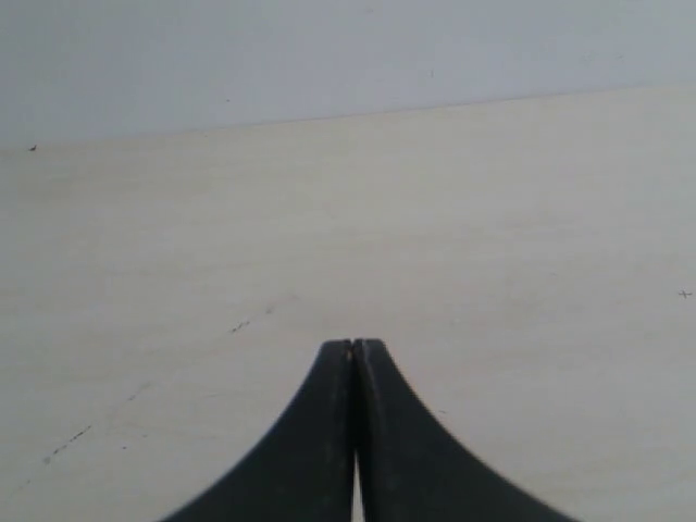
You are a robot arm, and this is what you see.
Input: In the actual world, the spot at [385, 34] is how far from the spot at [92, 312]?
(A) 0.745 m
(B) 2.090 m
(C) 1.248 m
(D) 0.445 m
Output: (D)
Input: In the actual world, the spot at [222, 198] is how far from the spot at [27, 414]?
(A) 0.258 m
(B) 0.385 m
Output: (A)
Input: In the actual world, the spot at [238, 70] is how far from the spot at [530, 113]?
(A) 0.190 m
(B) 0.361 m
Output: (B)
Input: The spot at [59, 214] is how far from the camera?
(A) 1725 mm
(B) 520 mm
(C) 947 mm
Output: (B)
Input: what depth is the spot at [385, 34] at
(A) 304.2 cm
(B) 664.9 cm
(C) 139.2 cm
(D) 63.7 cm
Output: (D)
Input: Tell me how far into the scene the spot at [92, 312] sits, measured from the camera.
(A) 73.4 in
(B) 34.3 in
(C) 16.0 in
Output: (C)
